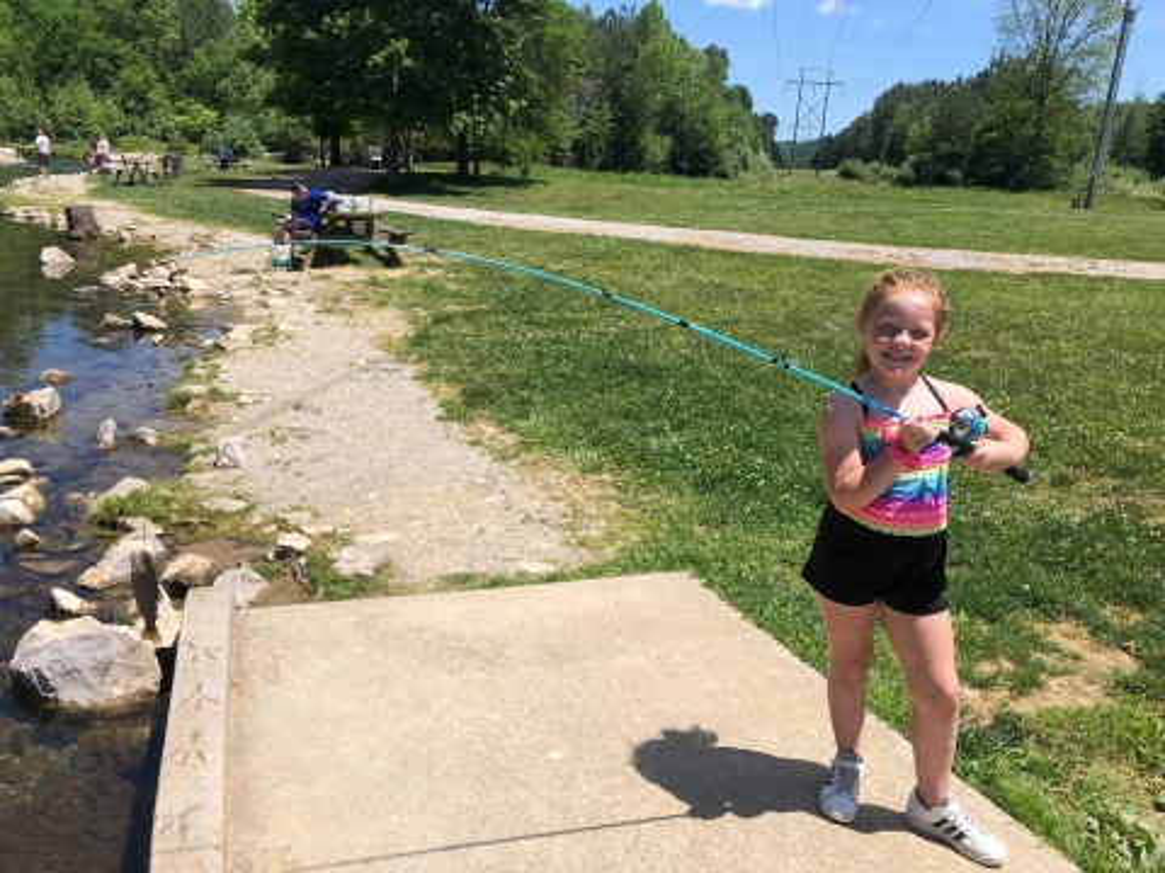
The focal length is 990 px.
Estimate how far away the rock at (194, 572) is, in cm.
601.2
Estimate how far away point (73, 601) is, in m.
5.63
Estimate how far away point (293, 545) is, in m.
6.39
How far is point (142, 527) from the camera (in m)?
6.81
